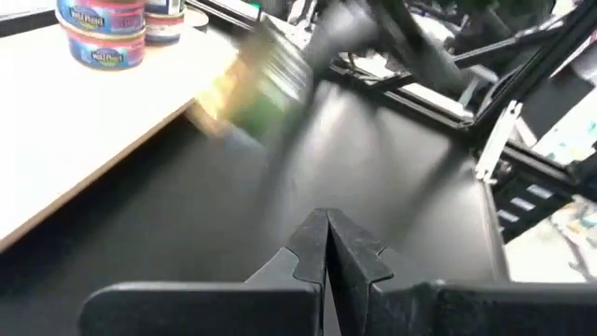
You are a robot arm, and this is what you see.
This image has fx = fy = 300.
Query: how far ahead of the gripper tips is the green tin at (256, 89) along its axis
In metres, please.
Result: approx. 0.086 metres
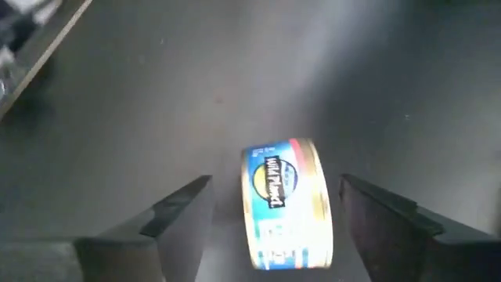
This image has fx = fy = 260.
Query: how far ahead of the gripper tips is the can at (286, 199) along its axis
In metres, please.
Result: approx. 0.010 metres
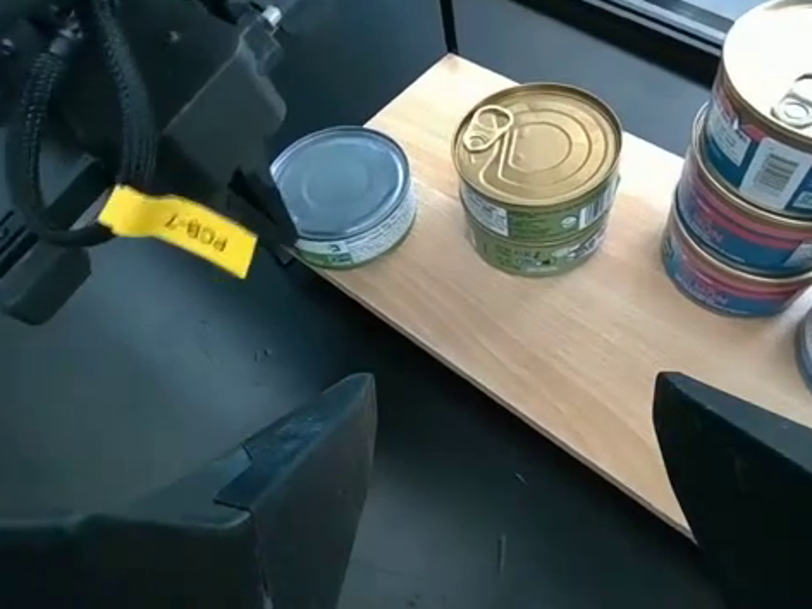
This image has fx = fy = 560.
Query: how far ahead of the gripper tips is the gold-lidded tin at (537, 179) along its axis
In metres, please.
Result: approx. 0.178 metres
